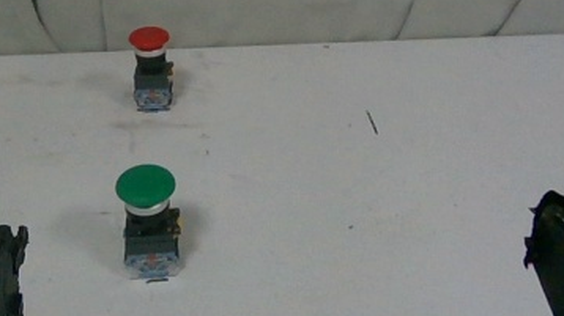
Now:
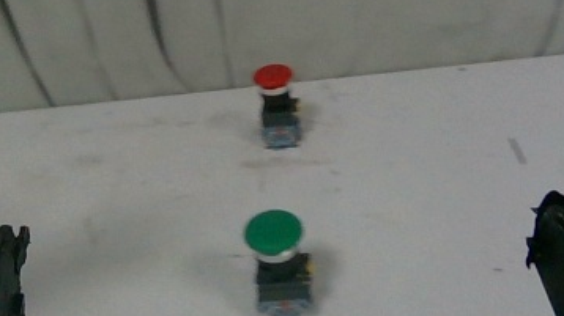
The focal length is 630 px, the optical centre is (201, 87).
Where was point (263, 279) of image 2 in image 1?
[132, 232]
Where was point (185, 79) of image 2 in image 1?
[57, 38]
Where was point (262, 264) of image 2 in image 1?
[132, 218]
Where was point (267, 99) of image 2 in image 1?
[141, 61]
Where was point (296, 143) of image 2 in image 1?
[168, 107]
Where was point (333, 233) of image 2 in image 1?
[201, 192]
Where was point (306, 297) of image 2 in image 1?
[174, 251]
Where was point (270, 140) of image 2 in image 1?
[142, 103]
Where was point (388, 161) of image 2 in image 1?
[255, 127]
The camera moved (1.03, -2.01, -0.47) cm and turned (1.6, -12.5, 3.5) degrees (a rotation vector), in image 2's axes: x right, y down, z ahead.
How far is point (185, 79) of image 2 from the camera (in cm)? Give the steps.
Match in image 1: (57, 38)
Lens distortion: small
Corrected for the turn = (57, 38) rotated by (-1.6, 12.5, -3.5) degrees = (195, 61)
Parallax in y = 61 − 79 = -18 px
Pixels from centre = 61 − 87 = -26 px
Depth = (focal length × move down − pixels from centre × move ahead) / parallax = (630 × (-2.01) − (-26) × (-0.47)) / (-18) = (-1266.3 − 12.22) / (-18) = -1278.52 / (-18) = 71.0 cm
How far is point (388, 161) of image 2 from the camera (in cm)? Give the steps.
Match in image 1: (255, 127)
Lens distortion: small
Corrected for the turn = (255, 127) rotated by (-1.6, 12.5, -3.5) degrees = (402, 139)
Parallax in y = 139 − 161 = -22 px
Pixels from centre = 139 − 87 = 52 px
Depth = (focal length × move down − pixels from centre × move ahead) / parallax = (630 × (-2.01) − 52 × (-0.47)) / (-22) = (-1266.3 − (-24.44)) / (-22) = -1241.86 / (-22) = 56.4 cm
